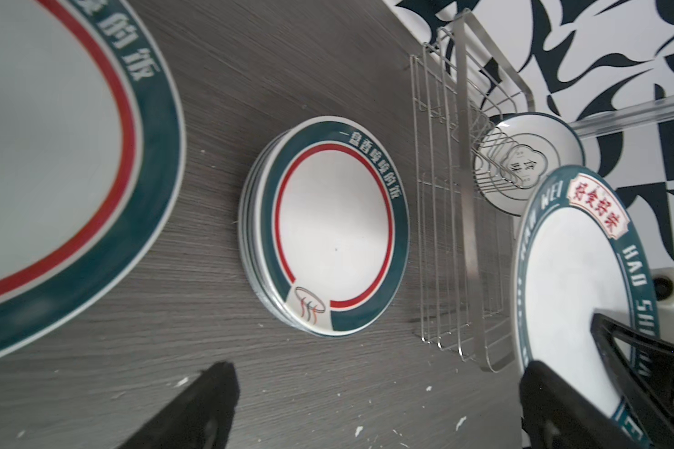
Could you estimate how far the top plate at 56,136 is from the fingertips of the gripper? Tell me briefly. 19 centimetres.
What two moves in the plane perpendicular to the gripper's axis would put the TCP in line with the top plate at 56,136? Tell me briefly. It's 16 centimetres left and 5 centimetres up.
